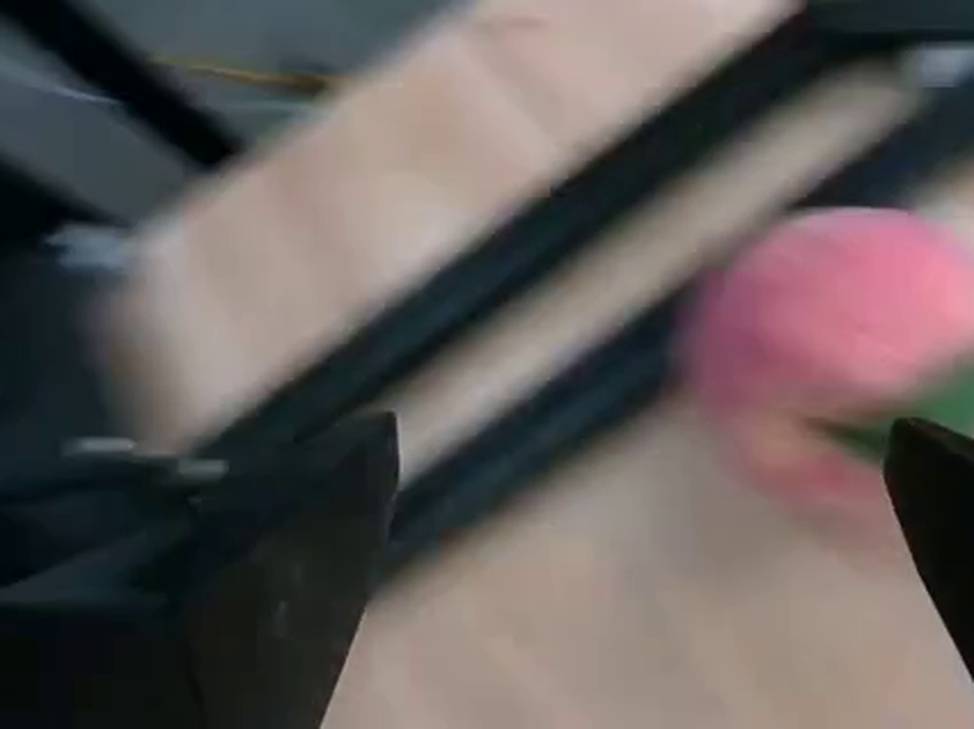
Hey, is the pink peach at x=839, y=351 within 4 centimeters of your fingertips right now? no
